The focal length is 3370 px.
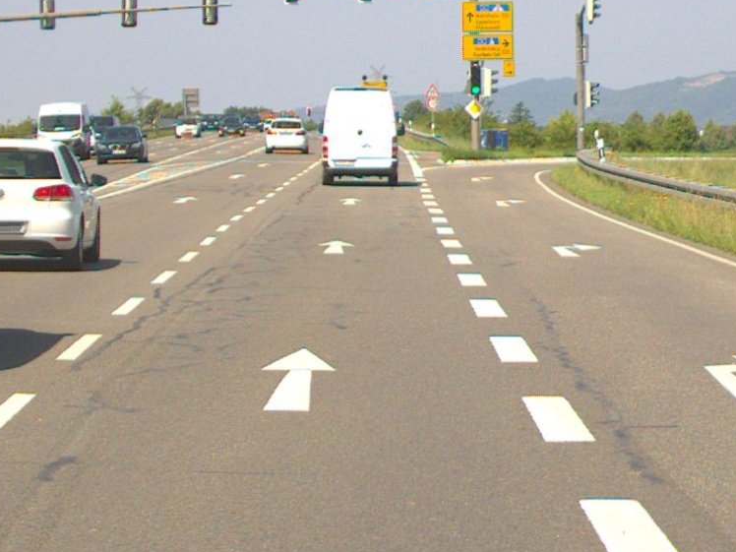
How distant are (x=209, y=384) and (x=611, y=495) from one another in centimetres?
610

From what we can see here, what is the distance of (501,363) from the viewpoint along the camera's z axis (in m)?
22.5

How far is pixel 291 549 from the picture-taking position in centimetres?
1248

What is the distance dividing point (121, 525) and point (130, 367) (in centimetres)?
863

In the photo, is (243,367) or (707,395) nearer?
(707,395)

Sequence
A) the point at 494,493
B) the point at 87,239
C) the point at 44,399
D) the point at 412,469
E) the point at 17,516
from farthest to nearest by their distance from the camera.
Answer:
the point at 87,239
the point at 44,399
the point at 412,469
the point at 494,493
the point at 17,516

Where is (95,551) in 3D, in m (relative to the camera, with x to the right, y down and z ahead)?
(-1.00, 1.01, 12.51)

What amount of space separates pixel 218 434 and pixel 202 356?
574cm

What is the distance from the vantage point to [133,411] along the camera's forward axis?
61.1 feet

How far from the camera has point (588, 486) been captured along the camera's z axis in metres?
14.8

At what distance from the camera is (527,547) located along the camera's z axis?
1266cm

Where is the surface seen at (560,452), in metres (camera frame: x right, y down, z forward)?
(0.94, 0.85, 16.44)

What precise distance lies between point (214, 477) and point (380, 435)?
240 cm

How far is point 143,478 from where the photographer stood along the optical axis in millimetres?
15060

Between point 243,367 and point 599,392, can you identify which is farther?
point 243,367

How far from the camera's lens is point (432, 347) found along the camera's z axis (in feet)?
79.1

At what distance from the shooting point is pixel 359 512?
1374cm

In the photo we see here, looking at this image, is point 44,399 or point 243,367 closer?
point 44,399

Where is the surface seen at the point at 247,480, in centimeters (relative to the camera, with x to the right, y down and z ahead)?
(-53, 90, 1498)

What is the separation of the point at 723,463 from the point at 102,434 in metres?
3.31

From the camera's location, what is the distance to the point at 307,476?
1515cm

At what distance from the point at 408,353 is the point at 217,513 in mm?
9829

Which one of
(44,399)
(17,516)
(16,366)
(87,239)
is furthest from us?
(87,239)
